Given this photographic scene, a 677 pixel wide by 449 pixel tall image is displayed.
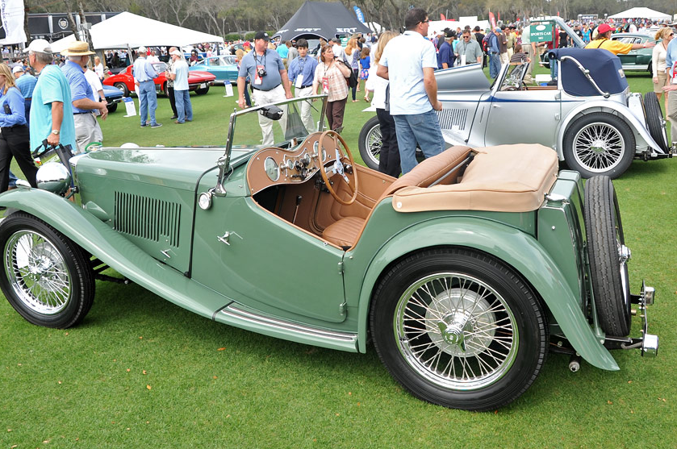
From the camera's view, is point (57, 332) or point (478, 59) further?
point (478, 59)

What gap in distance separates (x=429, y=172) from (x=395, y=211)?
43 cm

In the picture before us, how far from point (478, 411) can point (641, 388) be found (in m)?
0.90

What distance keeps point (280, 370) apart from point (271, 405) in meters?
0.34

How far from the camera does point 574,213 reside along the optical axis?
284 cm

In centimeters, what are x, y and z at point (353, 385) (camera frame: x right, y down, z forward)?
(9, 91, 319)

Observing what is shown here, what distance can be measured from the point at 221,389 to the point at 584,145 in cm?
567

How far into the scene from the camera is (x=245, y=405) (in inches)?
121

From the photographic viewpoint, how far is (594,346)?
2.59 m

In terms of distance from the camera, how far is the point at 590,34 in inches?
1129

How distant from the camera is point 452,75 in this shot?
7.62 m

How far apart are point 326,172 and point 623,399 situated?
2251 millimetres

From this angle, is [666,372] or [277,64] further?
[277,64]

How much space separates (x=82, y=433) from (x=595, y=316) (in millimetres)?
2648

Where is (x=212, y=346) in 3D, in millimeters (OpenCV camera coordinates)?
(-819, 792, 3670)

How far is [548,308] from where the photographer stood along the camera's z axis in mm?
2705

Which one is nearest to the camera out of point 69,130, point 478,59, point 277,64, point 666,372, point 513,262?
point 513,262

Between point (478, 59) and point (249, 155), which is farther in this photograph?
point (478, 59)

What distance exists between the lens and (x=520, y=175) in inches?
111

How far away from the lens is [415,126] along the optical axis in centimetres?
578

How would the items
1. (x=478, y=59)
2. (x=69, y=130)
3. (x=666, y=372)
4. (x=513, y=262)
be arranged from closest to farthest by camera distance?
(x=513, y=262) < (x=666, y=372) < (x=69, y=130) < (x=478, y=59)

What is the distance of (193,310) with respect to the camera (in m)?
3.36

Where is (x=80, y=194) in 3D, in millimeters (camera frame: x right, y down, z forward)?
(-1884, -219, 4094)
